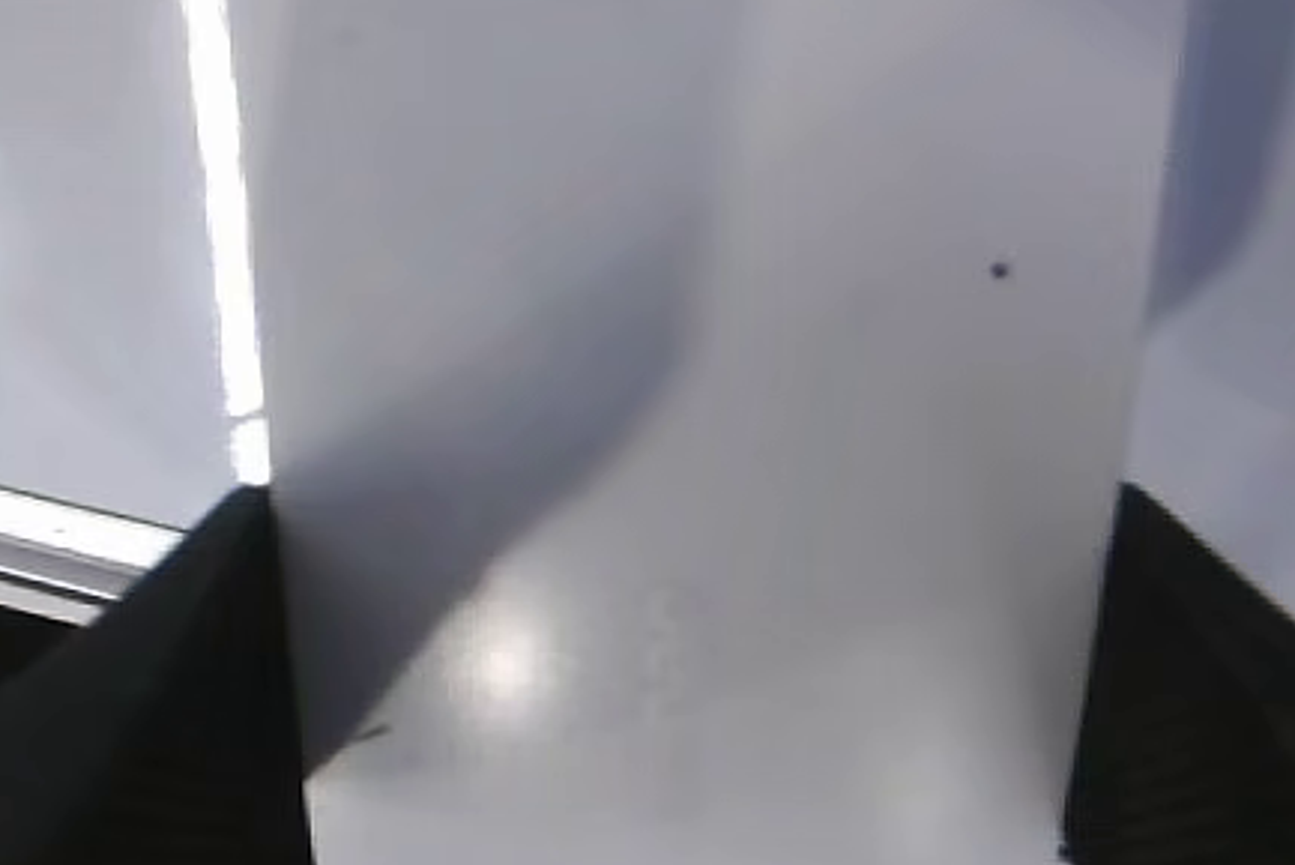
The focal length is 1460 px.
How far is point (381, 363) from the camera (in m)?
0.11
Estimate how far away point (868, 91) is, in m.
0.10
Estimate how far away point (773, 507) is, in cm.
10.9
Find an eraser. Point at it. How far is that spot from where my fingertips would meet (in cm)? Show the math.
Where the fingertips would meet: at (678, 570), depth ≈ 12.1 cm
Eraser: at (713, 348), depth ≈ 10.5 cm
Forward = object depth - fingertip depth = 10.5 - 12.1 = -1.6 cm
Right of the fingertips ≈ 0.3 cm
Down from the fingertips ≈ -1.9 cm
Total distance = √(forward² + right² + down²) = √((-1.6)² + 0.3² + (-1.9)²) = 2.5 cm
